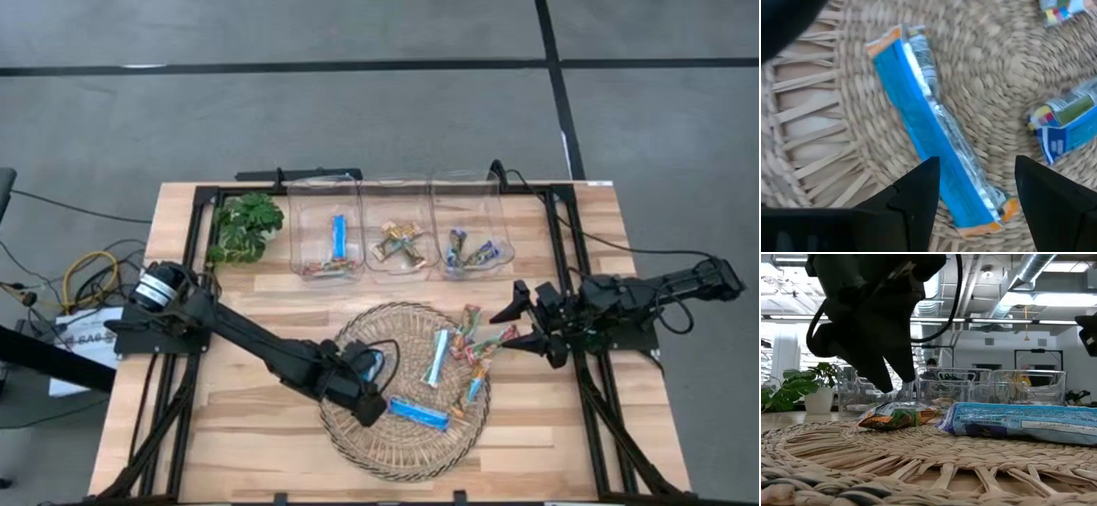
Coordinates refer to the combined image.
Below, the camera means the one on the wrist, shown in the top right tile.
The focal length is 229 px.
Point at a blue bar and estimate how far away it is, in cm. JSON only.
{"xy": [936, 136], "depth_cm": 13.3}
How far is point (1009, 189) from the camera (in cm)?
16.0
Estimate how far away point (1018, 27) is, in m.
0.168
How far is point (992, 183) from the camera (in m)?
0.157
